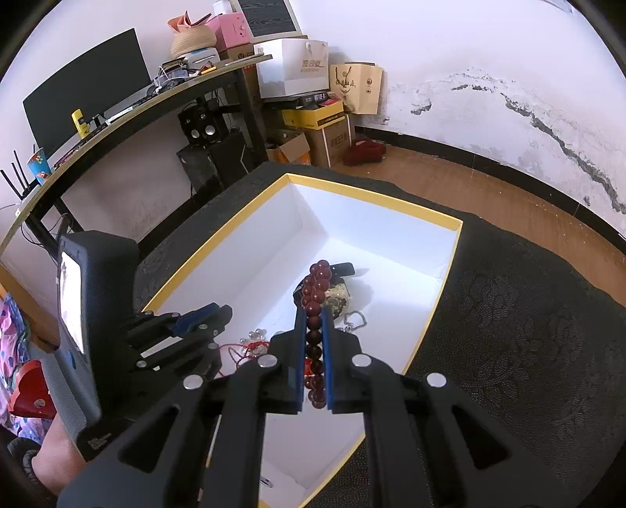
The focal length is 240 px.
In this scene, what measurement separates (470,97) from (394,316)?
1.374m

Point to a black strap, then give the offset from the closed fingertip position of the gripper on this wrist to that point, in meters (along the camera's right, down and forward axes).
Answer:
(343, 269), offset (0.035, -0.020, 0.175)

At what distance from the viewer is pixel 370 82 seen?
112.8cm

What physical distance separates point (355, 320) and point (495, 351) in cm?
18.7

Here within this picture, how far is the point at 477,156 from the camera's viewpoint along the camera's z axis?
3.643 feet

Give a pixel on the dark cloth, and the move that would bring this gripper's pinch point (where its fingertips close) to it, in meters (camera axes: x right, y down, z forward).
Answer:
(509,332), offset (0.248, 0.061, 0.090)

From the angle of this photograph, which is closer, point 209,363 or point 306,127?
point 209,363

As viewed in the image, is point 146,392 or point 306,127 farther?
point 306,127

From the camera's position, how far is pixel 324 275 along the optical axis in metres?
0.132

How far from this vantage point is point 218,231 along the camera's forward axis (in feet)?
0.877

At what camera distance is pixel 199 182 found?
1.122 m

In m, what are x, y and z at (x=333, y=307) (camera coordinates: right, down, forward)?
(0.022, 0.058, 0.269)

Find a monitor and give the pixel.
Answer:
(90, 94)

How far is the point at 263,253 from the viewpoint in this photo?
34.5 cm

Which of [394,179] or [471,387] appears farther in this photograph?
[394,179]

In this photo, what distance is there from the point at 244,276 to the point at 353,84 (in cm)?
139.1

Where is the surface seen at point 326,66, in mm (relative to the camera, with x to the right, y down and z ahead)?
(69, -1152, 1106)

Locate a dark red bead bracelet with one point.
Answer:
(316, 297)

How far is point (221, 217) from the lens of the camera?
18.53 inches

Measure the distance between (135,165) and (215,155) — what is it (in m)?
0.481

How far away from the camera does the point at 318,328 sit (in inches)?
4.46
